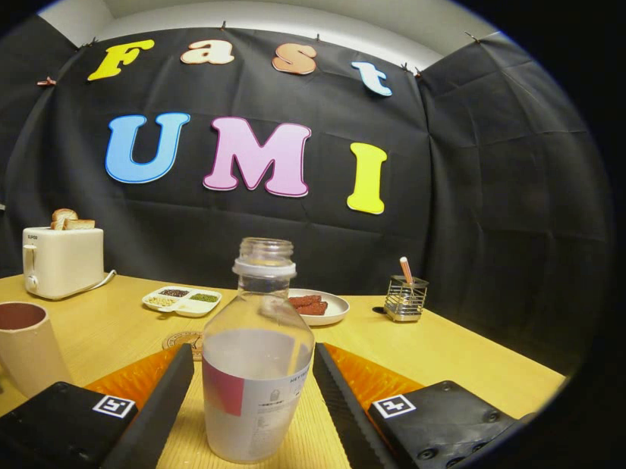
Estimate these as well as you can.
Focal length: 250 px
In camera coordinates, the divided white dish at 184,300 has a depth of 15.4in.
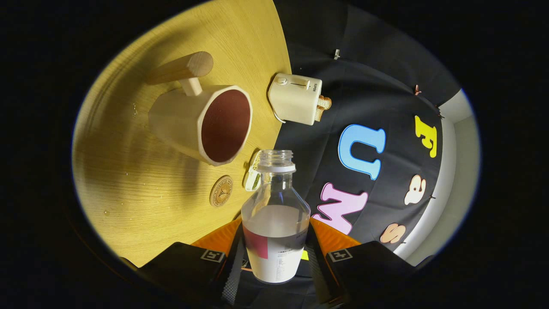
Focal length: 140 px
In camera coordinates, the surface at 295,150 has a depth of 29.9in.
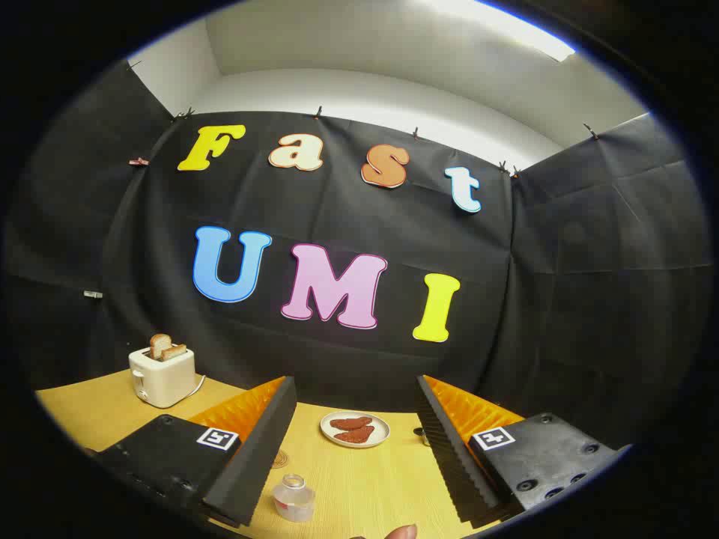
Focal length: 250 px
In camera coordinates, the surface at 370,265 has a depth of 34.6in.
